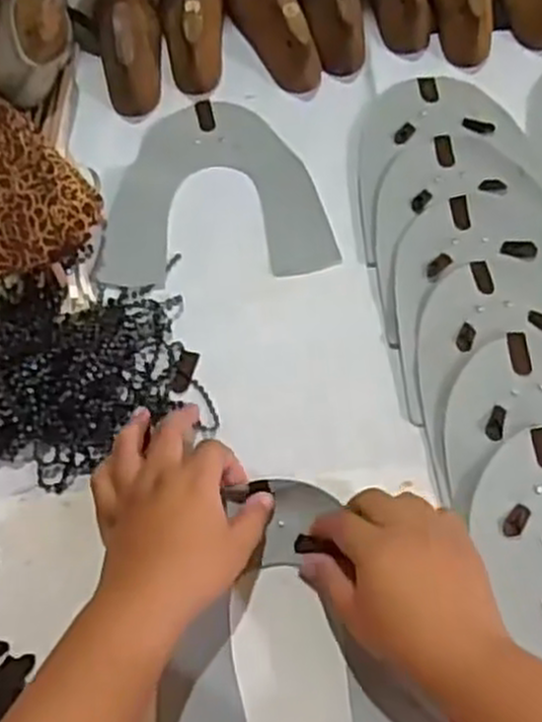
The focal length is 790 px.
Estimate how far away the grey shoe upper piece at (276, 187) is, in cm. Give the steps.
Endpoints: (101, 254), (341, 256)
Real size ~ 17.8 cm
Size in the image = sqrt((341 - 101)**2 + (256 - 254)**2) = 240 px
Distance from the camera = focal length * real size / size in the image = 790 * 17.8 / 240 = 58.6 cm
